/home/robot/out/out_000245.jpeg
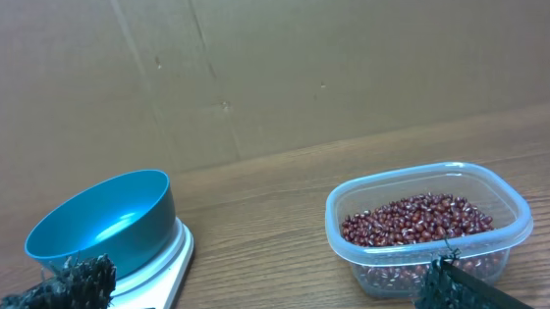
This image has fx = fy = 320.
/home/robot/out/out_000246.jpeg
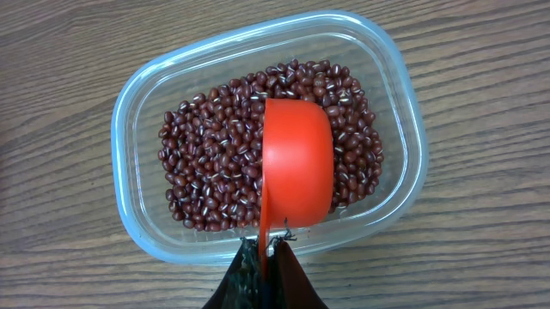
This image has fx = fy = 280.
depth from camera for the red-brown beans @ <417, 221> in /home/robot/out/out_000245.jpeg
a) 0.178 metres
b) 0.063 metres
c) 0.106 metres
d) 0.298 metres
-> d
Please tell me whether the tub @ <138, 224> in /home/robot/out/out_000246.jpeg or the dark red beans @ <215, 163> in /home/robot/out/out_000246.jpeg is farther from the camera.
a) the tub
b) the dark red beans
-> b
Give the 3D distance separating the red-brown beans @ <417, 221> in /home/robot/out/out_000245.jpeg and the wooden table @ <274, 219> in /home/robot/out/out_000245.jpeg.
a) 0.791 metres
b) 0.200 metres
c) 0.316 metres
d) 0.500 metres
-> b
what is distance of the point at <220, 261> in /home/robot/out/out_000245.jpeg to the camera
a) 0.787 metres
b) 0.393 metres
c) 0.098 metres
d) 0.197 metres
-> b
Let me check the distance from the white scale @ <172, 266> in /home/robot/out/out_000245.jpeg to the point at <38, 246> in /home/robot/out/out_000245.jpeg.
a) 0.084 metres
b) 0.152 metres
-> b
